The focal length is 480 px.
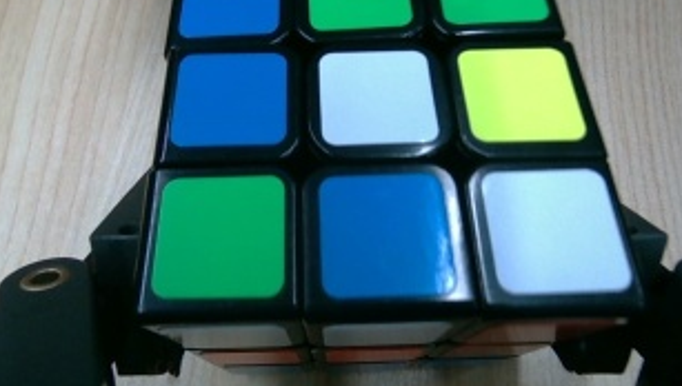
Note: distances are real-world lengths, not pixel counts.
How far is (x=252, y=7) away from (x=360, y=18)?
1.5 cm

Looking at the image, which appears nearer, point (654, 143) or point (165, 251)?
point (165, 251)

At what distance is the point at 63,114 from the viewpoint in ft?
0.433

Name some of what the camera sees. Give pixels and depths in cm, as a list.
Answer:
- puzzle cube (383, 138): 5.5 cm

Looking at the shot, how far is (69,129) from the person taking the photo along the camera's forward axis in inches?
5.13

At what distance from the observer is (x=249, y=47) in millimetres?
61

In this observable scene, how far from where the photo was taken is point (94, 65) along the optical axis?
138mm

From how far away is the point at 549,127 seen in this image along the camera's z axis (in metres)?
0.056

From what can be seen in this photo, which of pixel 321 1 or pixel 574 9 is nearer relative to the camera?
pixel 321 1

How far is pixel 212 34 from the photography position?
0.062 meters

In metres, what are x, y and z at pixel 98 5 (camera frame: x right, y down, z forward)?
(-0.076, -0.059, 0.147)

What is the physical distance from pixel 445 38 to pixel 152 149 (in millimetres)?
92

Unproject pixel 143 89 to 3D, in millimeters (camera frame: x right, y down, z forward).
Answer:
(-56, -29, 134)

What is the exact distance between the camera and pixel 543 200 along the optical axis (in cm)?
5.2

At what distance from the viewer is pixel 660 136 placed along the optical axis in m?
0.124

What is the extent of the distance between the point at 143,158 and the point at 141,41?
40 millimetres
